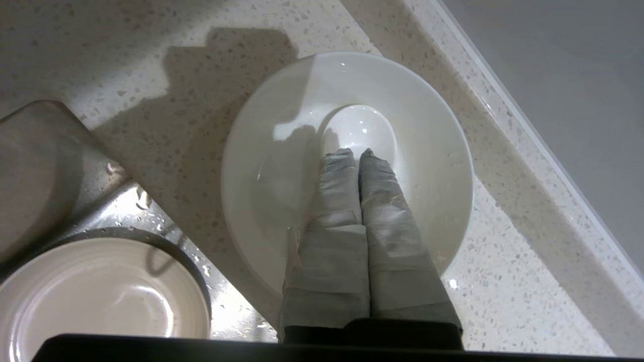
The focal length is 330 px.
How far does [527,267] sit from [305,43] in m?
0.210

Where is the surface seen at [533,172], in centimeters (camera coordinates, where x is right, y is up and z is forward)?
(12.0, 0.5, 18.5)

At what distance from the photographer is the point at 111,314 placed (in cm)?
34.1

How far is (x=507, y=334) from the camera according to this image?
0.215 metres

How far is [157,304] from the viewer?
35.2 cm

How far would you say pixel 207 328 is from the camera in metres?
0.345

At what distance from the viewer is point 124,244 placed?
34.3 cm

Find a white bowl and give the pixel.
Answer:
(417, 166)

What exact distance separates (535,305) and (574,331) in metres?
0.038

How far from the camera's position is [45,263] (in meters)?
0.320

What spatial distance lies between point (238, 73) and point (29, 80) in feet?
0.338

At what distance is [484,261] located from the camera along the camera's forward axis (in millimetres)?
215

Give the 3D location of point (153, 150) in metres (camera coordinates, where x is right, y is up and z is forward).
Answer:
(-0.089, 0.016, 0.171)

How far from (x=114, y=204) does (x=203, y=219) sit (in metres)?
0.238

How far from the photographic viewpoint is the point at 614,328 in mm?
220
